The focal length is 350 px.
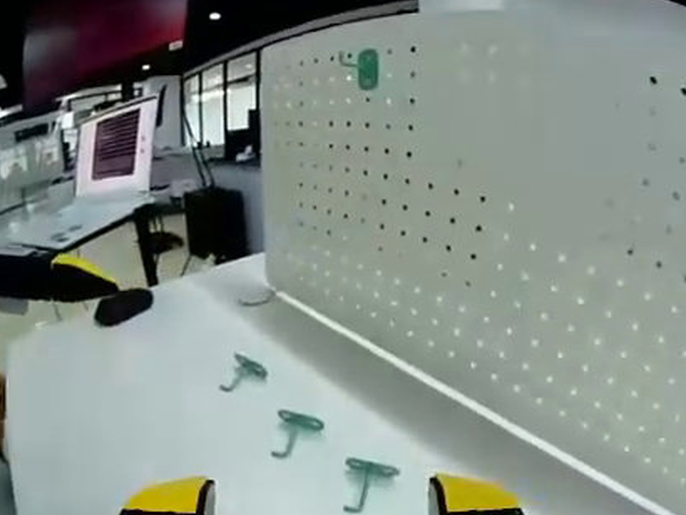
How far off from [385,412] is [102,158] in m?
0.84

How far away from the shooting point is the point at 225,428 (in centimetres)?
28.2

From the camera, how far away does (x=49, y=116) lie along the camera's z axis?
395.1 cm

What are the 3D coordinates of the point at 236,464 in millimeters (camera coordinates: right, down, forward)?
(-88, 169, 246)

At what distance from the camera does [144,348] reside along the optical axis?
385 mm

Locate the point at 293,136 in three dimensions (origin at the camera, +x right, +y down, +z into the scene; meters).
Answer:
(-0.059, -0.153, 0.422)

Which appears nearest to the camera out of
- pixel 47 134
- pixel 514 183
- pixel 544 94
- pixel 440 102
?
pixel 544 94

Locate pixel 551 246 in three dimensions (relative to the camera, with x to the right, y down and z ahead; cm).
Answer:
(16.1, -1.4, 24.2)

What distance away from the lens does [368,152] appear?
34.9cm

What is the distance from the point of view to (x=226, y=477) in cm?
23.2

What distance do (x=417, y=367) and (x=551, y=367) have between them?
0.501ft

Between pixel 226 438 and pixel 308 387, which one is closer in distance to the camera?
pixel 226 438

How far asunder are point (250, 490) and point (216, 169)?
2.81 m

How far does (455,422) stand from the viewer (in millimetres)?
305

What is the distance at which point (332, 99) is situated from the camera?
0.36 metres

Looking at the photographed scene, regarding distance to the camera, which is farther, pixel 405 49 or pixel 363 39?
pixel 363 39

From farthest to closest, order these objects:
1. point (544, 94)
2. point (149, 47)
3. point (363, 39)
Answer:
point (149, 47), point (363, 39), point (544, 94)

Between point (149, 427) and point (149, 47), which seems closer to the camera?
point (149, 427)

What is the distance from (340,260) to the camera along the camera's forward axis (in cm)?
41.7

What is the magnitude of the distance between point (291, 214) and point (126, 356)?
0.925 ft

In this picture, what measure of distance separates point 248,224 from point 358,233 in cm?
233.4

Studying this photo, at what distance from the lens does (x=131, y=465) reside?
0.23 metres

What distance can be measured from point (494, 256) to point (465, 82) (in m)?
0.15
